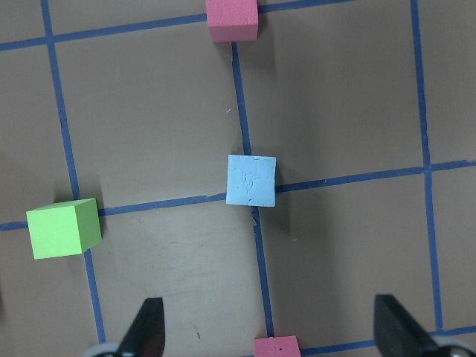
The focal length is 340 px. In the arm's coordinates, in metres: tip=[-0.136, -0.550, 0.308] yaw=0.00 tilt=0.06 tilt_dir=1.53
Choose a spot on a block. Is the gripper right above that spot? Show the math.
Block: pixel (63, 228)
Spot straight below the gripper: (250, 210)
Offset right in the image ~ -0.228 m
Offset up in the image ~ -0.010 m
Image right, in the arm's axes = (cos(yaw), sin(yaw)) = (cos(0.00), sin(0.00)) = (1.000, 0.000)
Image up, in the arm's axes = (-sin(yaw), cos(yaw)) = (0.000, 1.000)
Move = offset right * image right + offset up * image up = -0.228 * (1.000, 0.000) + (-0.010) * (0.000, 1.000) = (-0.228, -0.010) m
New position = tip + move = (-0.136, -0.550) + (-0.228, -0.010) = (-0.364, -0.560) m
Length of the move = sqrt((-0.228)**2 + (-0.010)**2) = 0.228 m
Lined up (within 0.02 m)? 0.228 >= 0.02, so no
